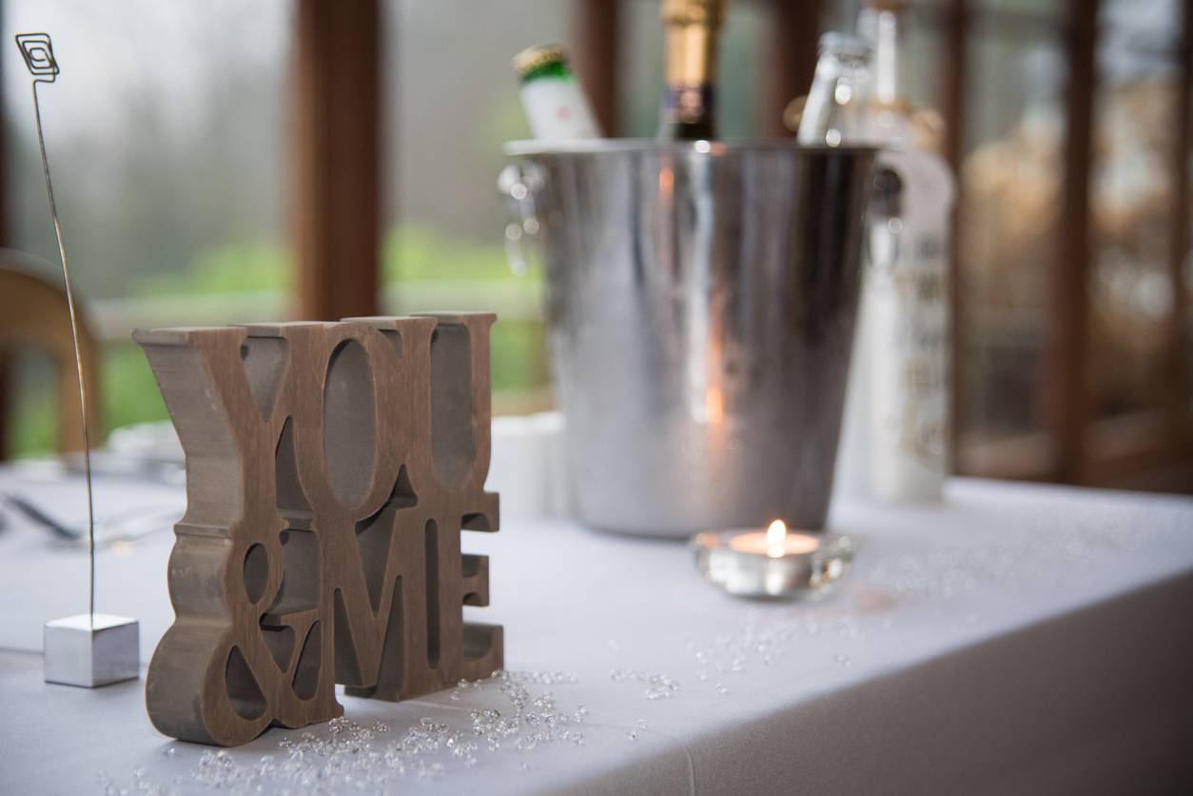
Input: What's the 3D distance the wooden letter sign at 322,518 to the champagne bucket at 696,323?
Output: approximately 33.6 cm
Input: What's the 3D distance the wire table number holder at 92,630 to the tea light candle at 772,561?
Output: approximately 31.4 cm
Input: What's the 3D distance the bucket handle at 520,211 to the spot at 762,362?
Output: approximately 16.4 cm
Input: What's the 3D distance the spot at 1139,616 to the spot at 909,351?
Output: approximately 26.1 cm
